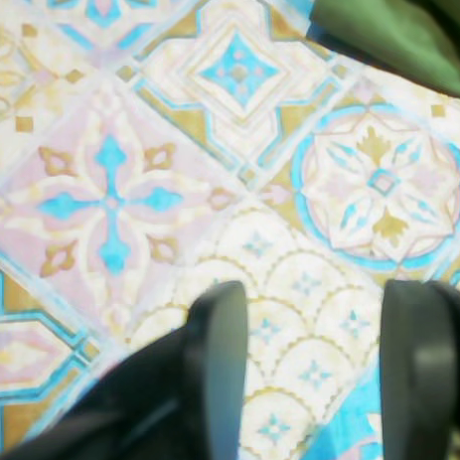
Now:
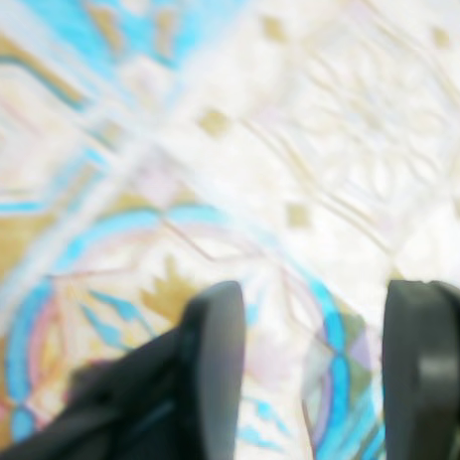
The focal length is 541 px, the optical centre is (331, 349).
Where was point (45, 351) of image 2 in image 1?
[310, 168]
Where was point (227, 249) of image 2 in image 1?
[400, 124]
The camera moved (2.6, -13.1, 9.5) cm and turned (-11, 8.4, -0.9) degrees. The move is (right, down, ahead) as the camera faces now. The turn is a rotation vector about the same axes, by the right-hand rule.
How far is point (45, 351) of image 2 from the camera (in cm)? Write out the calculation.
Match in image 1: (310, 168)
Lens distortion: small
Without the rotation = (310, 168) rotated by (11, -8.4, 0.9) degrees = (228, 37)
Shift in y = 37 - 351 = -314 px
Pixels from centre = 37 - 349 = -312 px
Depth = (focal length · move down - pixels from centre · move ahead) / shift = (541 · (-13.1) - (-312) · 9.5) / (-314) = (-7087.1 - (-2964)) / (-314) = -4123.1 / (-314) = 13.1 cm
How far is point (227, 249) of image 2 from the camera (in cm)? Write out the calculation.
Match in image 1: (400, 124)
Lens distortion: small
Without the rotation = (400, 124) rotated by (11, -8.4, 0.9) degrees = (328, -7)
Shift in y = -7 - 249 = -256 px
Pixels from centre = -7 - 349 = -356 px
Depth = (focal length · move down - pixels from centre · move ahead) / shift = (541 · (-13.1) - (-356) · 9.5) / (-256) = (-7087.1 - (-3382)) / (-256) = -3705.1 / (-256) = 14.5 cm
